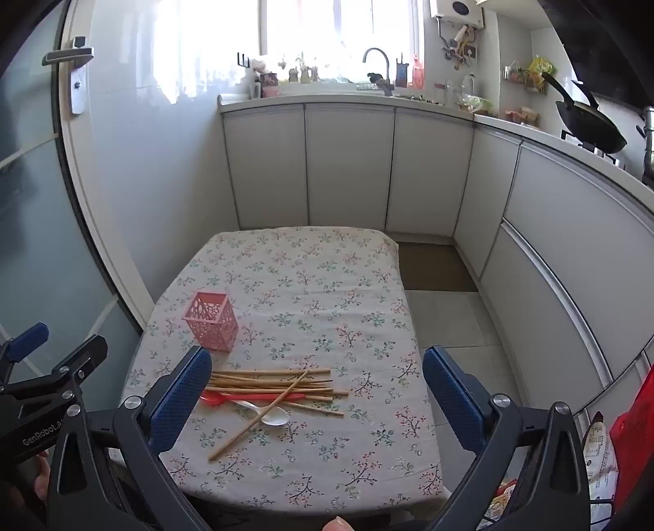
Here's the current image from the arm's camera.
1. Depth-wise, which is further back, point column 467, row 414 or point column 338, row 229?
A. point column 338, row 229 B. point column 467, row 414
A
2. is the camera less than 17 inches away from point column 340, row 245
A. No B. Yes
A
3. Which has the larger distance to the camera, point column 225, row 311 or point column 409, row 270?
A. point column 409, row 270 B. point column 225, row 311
A
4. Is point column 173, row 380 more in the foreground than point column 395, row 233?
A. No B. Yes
B
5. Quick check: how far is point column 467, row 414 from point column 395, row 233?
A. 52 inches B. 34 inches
A
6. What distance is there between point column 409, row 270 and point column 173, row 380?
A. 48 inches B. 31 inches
A
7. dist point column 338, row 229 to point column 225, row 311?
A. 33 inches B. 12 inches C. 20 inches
C
